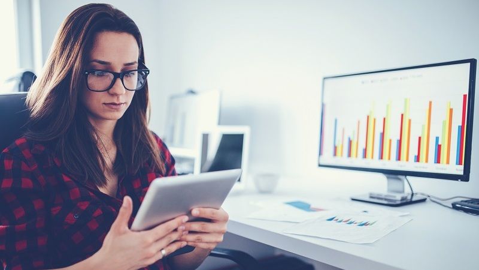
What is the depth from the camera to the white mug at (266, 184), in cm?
144.5
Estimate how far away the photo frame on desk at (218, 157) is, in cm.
162.7
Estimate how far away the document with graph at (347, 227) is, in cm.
90.0
